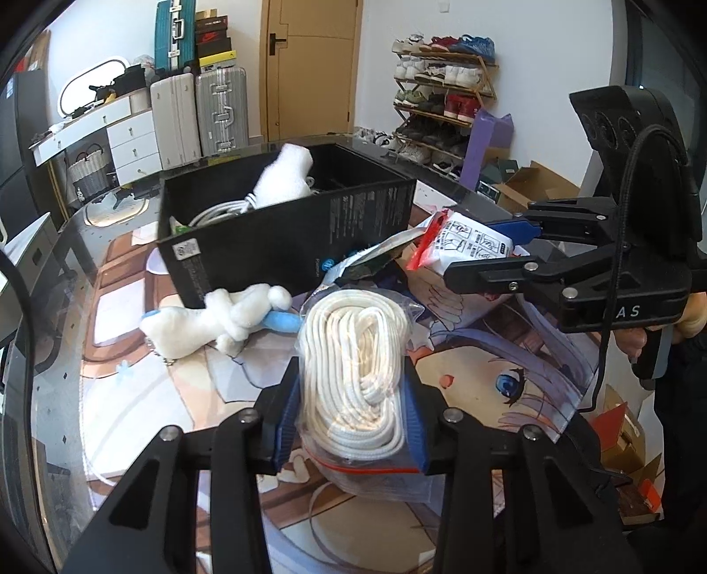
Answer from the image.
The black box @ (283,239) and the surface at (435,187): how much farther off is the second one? 22.5 cm
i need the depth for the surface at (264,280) 16.7 cm
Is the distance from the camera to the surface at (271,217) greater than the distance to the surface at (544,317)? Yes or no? No
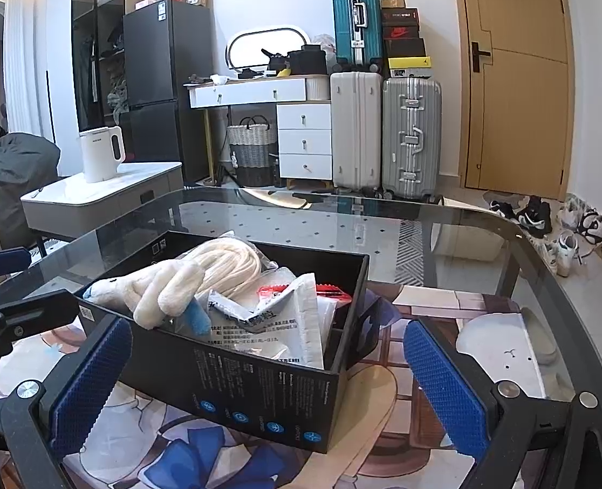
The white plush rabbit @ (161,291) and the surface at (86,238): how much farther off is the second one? 30.0 cm
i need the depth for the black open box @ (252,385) 15.4 cm
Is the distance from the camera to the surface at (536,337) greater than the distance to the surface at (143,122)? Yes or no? No
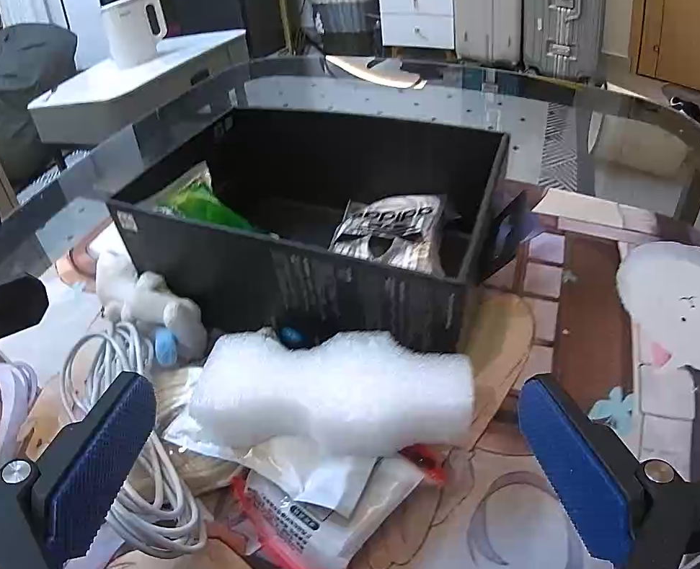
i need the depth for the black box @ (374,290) 15.2 cm
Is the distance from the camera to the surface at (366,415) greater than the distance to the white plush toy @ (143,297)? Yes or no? No
